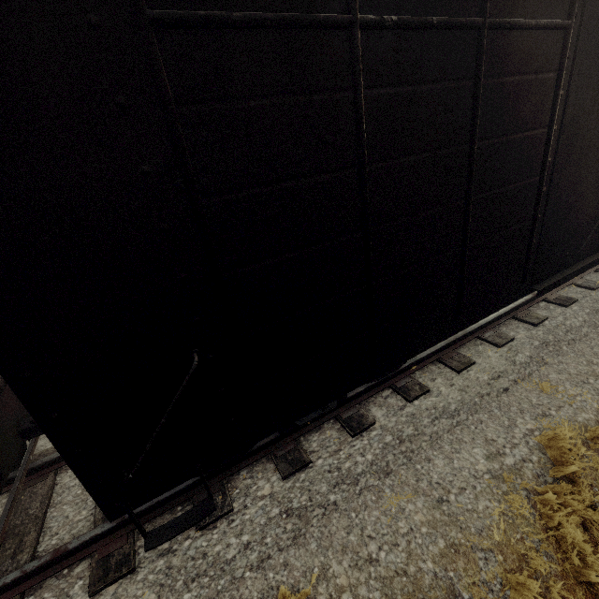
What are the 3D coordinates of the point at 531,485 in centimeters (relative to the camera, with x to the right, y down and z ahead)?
(252, 202, 325)

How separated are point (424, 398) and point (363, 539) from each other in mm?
2056

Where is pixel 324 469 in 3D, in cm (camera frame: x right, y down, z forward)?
(30, 208, 368)

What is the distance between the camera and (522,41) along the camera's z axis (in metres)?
2.78

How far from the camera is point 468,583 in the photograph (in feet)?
9.11

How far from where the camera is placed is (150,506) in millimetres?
3369

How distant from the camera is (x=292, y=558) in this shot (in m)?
3.04

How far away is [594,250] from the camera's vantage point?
193 inches

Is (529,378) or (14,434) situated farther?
(529,378)

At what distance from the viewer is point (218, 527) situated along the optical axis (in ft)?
10.7

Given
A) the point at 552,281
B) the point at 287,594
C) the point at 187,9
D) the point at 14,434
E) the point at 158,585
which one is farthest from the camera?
the point at 552,281

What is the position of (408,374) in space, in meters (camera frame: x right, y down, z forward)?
(1.75, 1.21, 4.80)

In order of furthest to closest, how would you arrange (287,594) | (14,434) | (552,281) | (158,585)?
(552,281) > (14,434) > (158,585) > (287,594)

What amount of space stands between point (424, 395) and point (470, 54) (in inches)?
158

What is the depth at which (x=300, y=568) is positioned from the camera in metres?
2.95

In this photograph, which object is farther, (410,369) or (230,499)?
(410,369)

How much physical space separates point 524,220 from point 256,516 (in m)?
4.72

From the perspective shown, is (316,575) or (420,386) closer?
(316,575)

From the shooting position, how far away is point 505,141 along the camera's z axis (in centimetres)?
310

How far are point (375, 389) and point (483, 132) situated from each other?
351 cm

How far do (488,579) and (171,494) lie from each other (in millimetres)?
3326

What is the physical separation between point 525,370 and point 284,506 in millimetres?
4163

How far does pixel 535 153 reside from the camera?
340 centimetres
